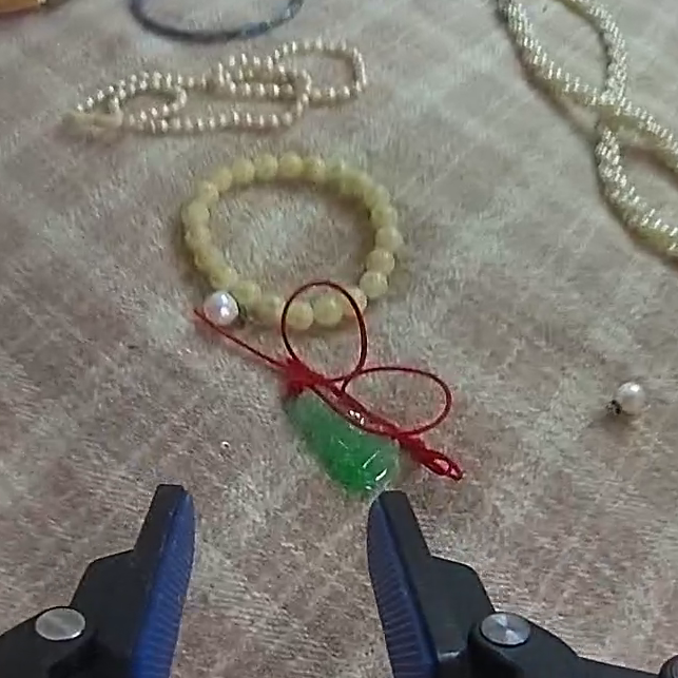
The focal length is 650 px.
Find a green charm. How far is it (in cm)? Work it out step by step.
Location: (357, 459)
Edge pixels: (288, 416), (393, 479)
Size in the image = √((393 - 288)² + (479 - 416)²) = 122 px
True size ≈ 3.0 cm
Distance = focal length × true size / size in the image = 650 × 3.0 / 122 = 16.0 cm
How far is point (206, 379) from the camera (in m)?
0.162
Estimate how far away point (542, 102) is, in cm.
21.6
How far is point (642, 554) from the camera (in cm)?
14.0
